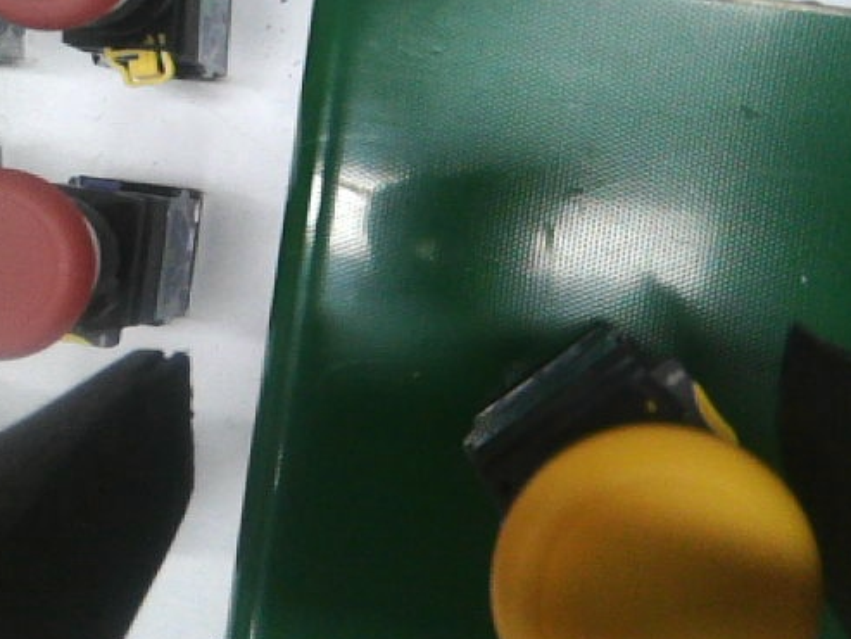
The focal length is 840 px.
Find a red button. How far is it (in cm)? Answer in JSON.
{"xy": [14, 247], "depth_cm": 16.5}
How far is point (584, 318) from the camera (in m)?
0.170
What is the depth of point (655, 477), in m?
0.093
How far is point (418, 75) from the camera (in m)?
0.170
